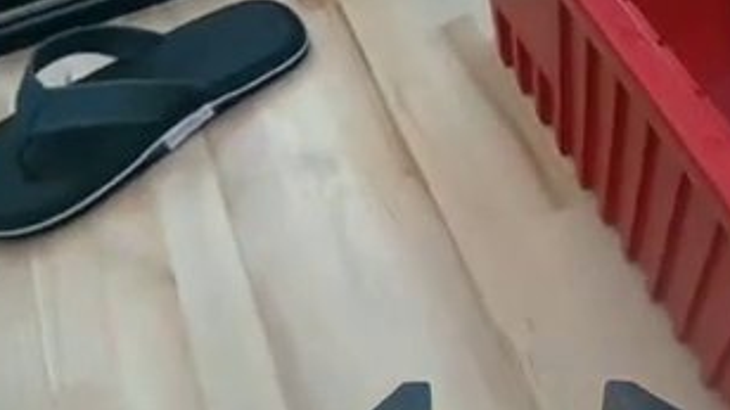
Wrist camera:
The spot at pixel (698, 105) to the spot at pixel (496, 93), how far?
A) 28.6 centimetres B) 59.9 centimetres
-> A
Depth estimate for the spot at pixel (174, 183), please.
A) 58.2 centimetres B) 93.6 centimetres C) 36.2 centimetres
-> A
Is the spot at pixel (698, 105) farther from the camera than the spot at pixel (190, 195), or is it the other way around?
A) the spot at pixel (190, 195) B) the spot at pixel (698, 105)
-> A
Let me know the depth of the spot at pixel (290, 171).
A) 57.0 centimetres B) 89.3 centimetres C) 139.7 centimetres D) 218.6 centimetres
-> A
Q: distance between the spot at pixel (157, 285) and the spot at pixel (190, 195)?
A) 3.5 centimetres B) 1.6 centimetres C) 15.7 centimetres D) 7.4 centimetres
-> D
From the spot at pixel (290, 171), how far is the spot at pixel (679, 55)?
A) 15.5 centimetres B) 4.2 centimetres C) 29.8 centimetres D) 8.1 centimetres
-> C
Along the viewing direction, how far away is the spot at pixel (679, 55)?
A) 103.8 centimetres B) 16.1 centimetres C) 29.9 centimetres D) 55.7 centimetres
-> D
